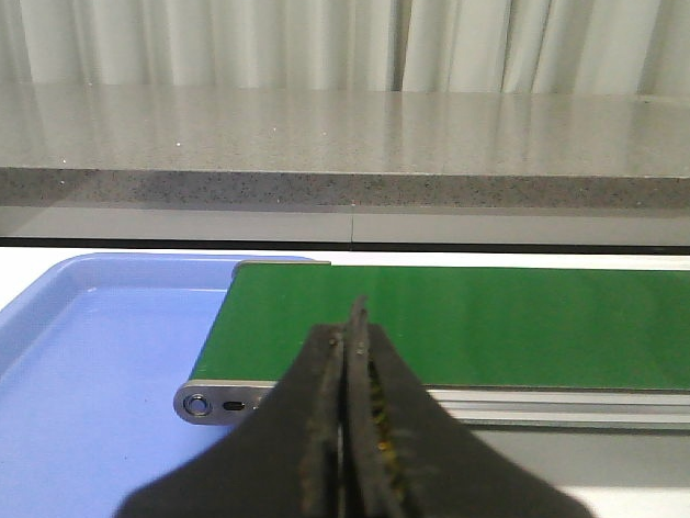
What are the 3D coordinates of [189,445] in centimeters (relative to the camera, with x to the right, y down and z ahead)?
(-10.0, 11.9, 35.3)

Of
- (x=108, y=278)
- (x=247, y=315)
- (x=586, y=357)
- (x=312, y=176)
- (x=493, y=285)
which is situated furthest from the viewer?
(x=312, y=176)

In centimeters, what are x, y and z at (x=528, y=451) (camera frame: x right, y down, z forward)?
(11.8, 12.3, 35.3)

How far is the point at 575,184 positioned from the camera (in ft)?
1.909

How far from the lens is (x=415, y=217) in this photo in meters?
0.616

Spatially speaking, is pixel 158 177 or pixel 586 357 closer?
pixel 586 357

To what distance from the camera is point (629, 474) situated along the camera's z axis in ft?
1.120

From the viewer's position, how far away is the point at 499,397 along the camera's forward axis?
305 millimetres

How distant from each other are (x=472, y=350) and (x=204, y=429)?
0.601 feet

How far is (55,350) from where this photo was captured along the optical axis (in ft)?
1.448

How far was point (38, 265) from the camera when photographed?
0.575 metres

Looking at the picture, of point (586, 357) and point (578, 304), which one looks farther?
point (578, 304)

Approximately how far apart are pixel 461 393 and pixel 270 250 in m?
0.368

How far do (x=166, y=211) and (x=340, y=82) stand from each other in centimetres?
60.7

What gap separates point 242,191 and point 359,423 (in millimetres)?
530

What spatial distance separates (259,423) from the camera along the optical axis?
3.05 inches

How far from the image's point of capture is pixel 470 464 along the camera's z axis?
0.222ft
